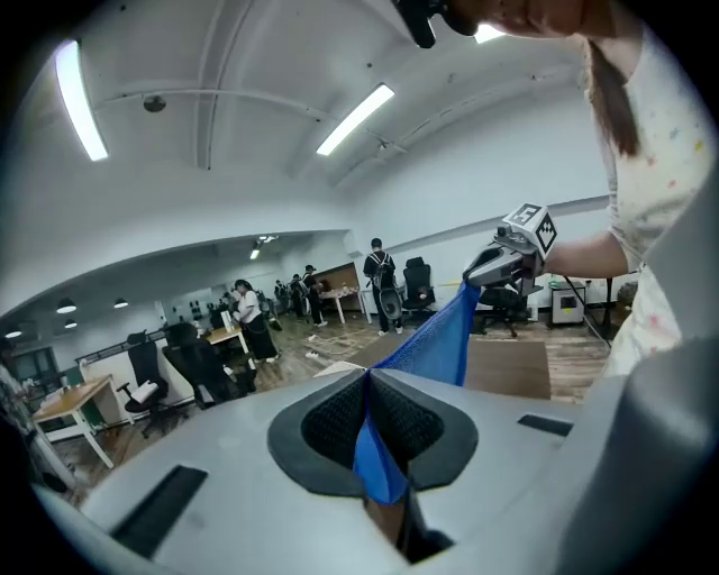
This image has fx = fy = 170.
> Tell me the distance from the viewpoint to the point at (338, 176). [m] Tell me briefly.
Looks like 3.16 meters.
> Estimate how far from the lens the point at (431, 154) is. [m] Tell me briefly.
Looks like 2.16 meters.
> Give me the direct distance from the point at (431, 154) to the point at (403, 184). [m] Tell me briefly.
I get 0.69 meters.
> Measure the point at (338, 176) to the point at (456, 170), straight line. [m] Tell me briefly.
Looks like 2.28 meters.
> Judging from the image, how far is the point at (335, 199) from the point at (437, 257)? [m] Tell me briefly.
Approximately 2.41 meters.
